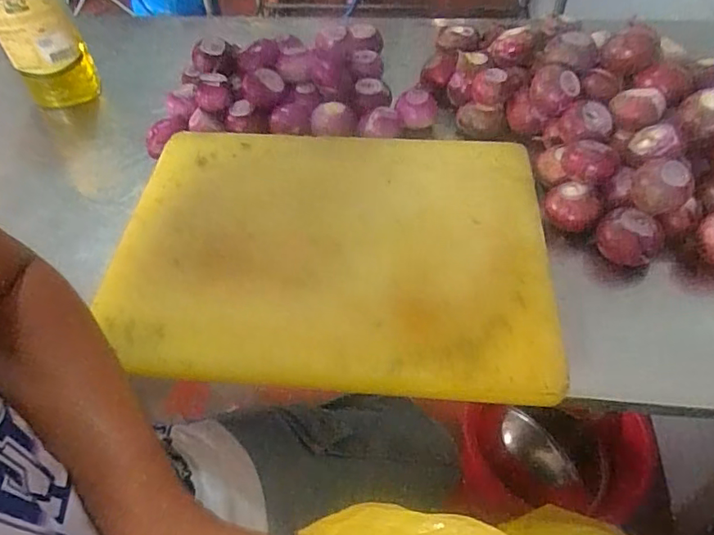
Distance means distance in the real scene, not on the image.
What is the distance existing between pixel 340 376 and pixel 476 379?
10.5 cm

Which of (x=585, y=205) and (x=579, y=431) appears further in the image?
(x=579, y=431)

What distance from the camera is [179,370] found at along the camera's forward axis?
17.33 inches

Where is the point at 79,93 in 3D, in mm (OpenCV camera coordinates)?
(-361, -227, 694)

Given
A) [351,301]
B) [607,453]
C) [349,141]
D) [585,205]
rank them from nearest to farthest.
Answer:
[351,301]
[585,205]
[349,141]
[607,453]

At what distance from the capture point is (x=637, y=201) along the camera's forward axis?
495 mm

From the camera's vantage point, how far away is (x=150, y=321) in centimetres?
46.1

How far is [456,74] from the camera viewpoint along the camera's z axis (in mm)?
626

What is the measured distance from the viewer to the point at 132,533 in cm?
26.8

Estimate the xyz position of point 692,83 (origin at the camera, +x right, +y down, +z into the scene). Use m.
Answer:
(0.356, -0.196, 0.591)

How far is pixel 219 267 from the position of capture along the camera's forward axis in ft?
1.625

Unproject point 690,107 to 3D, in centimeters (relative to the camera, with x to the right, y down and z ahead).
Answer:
(30.8, -14.8, 51.4)

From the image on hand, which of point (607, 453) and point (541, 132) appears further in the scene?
point (607, 453)

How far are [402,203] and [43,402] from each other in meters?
0.352

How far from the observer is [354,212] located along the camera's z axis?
53.0 cm

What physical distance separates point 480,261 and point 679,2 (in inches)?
32.12

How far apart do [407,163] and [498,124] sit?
123mm

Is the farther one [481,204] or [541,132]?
[541,132]

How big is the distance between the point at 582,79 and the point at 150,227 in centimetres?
48.4

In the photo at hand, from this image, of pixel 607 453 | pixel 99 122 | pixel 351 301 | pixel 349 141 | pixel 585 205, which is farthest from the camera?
pixel 607 453

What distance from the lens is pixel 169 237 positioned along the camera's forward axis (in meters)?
0.520

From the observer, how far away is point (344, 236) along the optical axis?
51.0 centimetres

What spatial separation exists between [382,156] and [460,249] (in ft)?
0.467
